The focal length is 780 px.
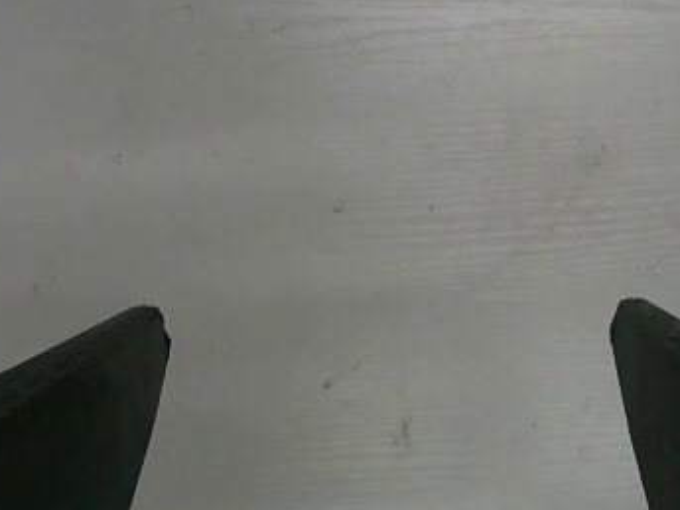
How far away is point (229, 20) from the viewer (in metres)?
0.255

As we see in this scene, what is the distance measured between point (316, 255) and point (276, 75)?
0.062 meters

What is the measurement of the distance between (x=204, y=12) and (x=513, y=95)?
107 millimetres

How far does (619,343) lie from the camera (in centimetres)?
14.2

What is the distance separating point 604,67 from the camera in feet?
0.859

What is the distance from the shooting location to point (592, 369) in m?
0.285

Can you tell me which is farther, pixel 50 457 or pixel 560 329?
pixel 560 329

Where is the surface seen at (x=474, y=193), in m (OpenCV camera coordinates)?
(0.047, -0.021, 0.270)

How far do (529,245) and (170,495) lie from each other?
0.514ft

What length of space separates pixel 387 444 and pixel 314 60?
5.50 inches

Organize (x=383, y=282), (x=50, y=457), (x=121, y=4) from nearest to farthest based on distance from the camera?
(x=50, y=457), (x=121, y=4), (x=383, y=282)

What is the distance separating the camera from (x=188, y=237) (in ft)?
0.885

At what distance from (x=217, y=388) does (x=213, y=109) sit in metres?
0.097

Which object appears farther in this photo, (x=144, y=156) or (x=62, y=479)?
(x=144, y=156)

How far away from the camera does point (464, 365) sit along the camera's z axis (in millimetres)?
283

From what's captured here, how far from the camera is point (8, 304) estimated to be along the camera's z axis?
0.895 ft

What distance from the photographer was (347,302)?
0.276 m

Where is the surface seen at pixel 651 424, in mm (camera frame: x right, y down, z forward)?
(50, 27, 123)

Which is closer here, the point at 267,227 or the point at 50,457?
the point at 50,457

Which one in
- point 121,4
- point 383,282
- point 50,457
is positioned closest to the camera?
point 50,457

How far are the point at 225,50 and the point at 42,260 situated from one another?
93mm

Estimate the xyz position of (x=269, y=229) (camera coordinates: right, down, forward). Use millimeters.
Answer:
(-24, -9, 270)

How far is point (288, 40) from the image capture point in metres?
0.257
